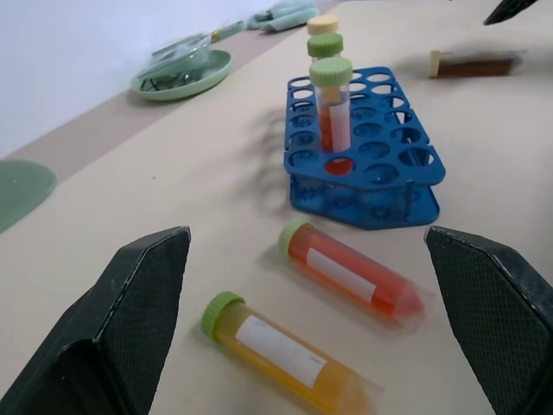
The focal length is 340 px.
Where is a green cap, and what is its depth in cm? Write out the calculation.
Pixel: (225, 298)
Edges: (204, 333), (233, 293)
Span in the image = sqrt((233 - 204)^2 + (333 - 293)^2) = 49 px
True span ≈ 3.1 cm
Distance from the camera = focal length * true span / span in the image = 340 * 3.1 / 49 = 21.5 cm
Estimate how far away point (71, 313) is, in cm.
6.1
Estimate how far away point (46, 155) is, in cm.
50.7
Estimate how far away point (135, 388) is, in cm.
6.6
